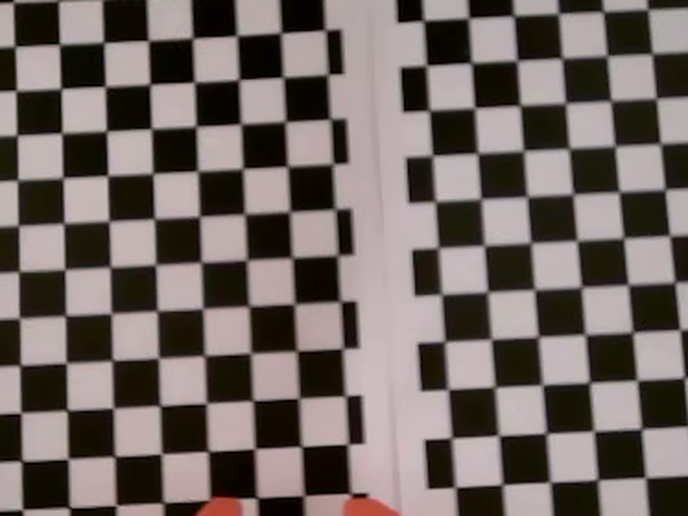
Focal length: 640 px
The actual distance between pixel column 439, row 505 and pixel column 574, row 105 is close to 5.8 cm.
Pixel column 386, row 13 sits 9.0 cm from the camera.
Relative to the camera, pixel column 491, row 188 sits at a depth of 9.0 cm.
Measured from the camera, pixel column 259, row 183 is 8.9 cm away.
